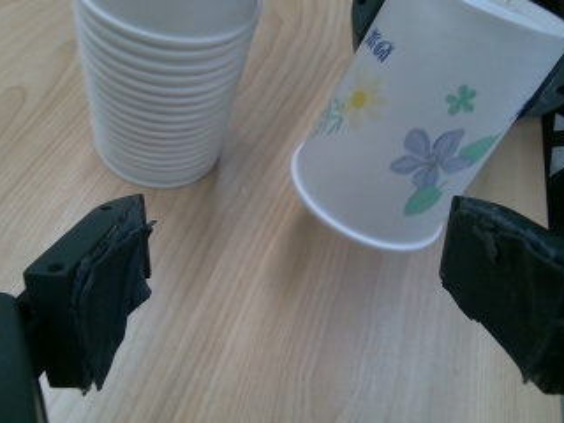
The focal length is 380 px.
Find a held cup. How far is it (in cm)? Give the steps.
Pixel: (430, 133)
Endpoints: (354, 58), (491, 154)
Size in pixels = sqrt((491 - 354)**2 + (154 - 58)**2) = 167 px
Physical size ~ 5.5 cm
Distance from the camera = focal length * physical size / size in pixels = 380 * 5.5 / 167 = 12.5 cm
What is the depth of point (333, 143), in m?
0.139
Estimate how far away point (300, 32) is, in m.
0.314
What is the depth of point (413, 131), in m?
0.121
